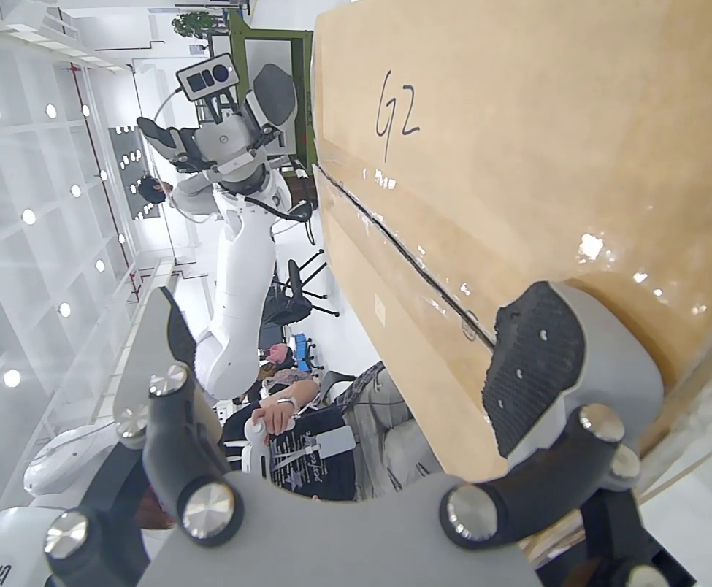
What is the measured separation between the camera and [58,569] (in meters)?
0.057

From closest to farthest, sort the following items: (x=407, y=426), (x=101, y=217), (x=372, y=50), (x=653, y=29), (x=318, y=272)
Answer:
1. (x=653, y=29)
2. (x=372, y=50)
3. (x=407, y=426)
4. (x=318, y=272)
5. (x=101, y=217)

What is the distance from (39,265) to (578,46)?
21.300 ft

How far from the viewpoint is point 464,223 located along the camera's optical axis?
0.138 metres

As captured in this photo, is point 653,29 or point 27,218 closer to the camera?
point 653,29

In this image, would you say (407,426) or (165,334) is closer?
(165,334)

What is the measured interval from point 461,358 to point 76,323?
6757 mm

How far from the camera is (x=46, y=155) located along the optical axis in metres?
5.031

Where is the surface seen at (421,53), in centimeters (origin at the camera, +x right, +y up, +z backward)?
(2.8, 10.4, -14.2)

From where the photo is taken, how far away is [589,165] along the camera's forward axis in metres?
0.080

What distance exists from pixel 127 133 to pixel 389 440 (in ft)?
23.711

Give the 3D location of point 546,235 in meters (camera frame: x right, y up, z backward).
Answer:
(0.055, 0.017, -0.098)

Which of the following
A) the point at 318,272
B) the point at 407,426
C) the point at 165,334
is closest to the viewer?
the point at 165,334

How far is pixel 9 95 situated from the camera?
171.74 inches

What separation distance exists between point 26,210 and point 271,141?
6.233 metres

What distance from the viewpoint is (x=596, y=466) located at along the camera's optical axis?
0.062 meters

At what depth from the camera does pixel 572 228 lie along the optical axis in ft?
0.290

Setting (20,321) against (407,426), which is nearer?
(407,426)

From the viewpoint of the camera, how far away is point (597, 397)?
7.0 centimetres

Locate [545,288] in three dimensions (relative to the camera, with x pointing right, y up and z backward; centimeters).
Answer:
(4.8, 0.1, -8.6)

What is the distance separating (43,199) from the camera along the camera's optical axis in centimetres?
489.9

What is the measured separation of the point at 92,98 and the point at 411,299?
26.134 feet

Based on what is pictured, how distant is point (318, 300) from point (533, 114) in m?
3.902
